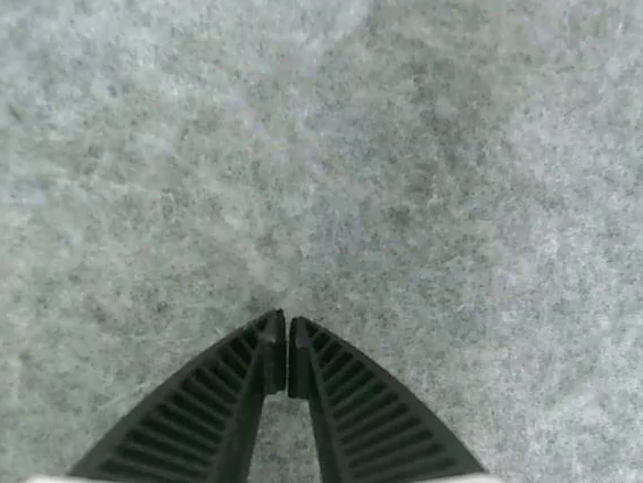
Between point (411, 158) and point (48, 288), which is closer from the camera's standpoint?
point (48, 288)

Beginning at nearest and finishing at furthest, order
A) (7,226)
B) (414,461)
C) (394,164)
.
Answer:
(414,461), (7,226), (394,164)

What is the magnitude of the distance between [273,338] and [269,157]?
4.7cm

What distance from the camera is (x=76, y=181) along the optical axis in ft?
0.391

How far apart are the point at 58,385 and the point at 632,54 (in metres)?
0.184

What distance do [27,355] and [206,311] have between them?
0.040 meters

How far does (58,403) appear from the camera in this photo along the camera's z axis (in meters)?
0.117

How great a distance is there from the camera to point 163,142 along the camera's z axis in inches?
4.90

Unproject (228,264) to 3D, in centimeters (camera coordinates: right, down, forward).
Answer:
(-2.3, 0.6, 12.8)

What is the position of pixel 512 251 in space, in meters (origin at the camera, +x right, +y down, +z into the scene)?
(0.054, 0.003, 0.149)

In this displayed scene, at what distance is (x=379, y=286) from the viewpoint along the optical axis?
0.138 meters

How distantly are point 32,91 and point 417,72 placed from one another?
0.096m

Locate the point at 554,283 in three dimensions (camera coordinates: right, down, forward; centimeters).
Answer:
(6.7, 1.2, 15.2)

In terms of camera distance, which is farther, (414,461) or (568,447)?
(568,447)

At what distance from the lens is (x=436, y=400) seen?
0.142 metres

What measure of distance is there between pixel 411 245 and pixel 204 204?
0.056 metres

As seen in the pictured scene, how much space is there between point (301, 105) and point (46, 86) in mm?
60

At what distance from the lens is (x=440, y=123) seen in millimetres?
143

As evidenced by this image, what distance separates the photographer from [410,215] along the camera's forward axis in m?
0.140

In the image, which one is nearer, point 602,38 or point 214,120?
point 214,120

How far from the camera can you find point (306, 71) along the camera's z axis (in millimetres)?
133

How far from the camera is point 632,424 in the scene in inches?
6.16

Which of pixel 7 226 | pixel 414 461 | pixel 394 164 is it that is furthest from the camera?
pixel 394 164
